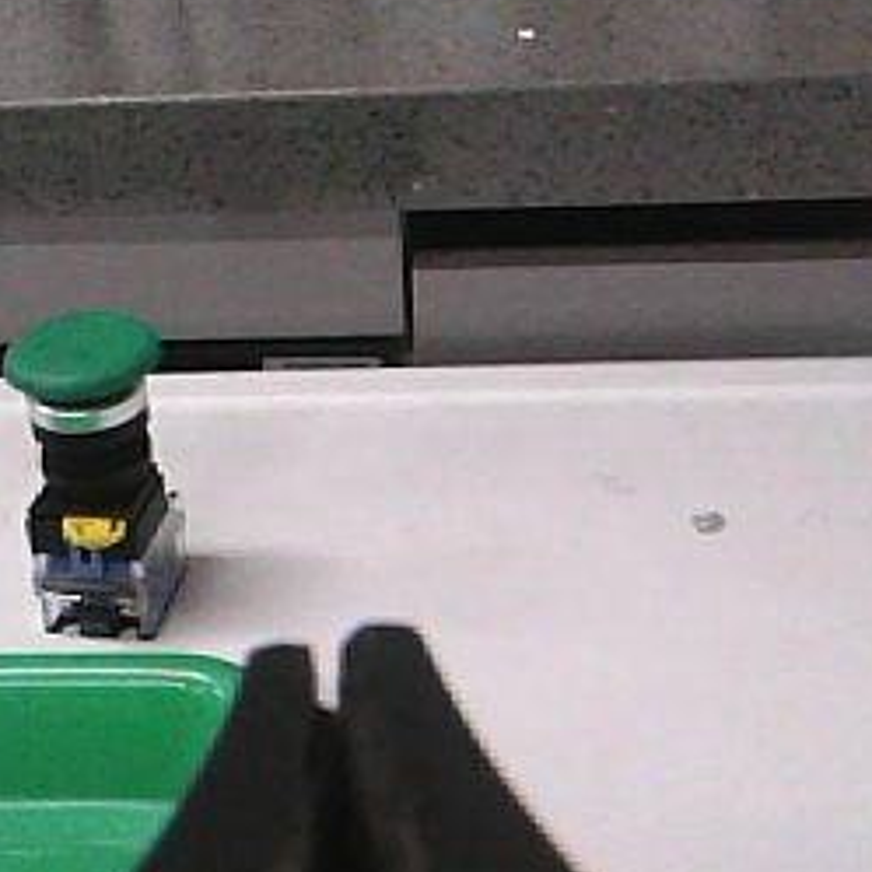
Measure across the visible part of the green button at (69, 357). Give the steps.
Actual size ≈ 3.7 cm
Edges: (5, 357), (155, 357)
Size in the image = 155 - 5 = 150 px
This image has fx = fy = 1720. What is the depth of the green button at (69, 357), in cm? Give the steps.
Distance = focal length × actual size / size in the image = 1720 × 3.7 / 150 = 42.4 cm
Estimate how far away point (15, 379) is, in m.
0.413
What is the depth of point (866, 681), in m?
0.407
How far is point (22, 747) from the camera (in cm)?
38.6
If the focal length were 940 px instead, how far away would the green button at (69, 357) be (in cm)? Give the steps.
Distance = focal length × actual size / size in the image = 940 × 3.7 / 150 = 23.2 cm
